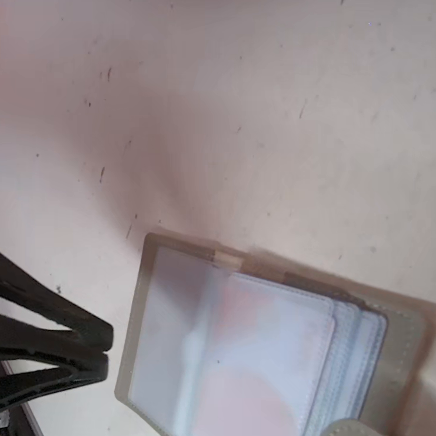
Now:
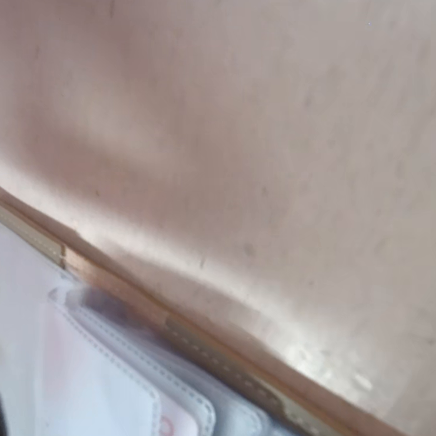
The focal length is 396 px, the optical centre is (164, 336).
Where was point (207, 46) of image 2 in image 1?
[357, 145]
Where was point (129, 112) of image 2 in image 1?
[300, 172]
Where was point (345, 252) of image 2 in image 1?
[425, 252]
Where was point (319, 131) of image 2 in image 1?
[417, 192]
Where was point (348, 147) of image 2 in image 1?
[432, 201]
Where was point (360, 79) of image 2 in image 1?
out of view
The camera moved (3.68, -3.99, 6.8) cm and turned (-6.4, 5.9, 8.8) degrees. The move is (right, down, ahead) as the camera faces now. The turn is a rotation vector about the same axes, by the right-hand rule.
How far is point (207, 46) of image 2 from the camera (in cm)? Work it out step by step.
Match in image 1: (357, 145)
Lens distortion: small, but non-square pixels can throw off triangulation
Depth ≈ 7.7 cm
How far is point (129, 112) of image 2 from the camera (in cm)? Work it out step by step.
Match in image 1: (300, 172)
Lens distortion: small, but non-square pixels can throw off triangulation
Depth ≈ 9.4 cm
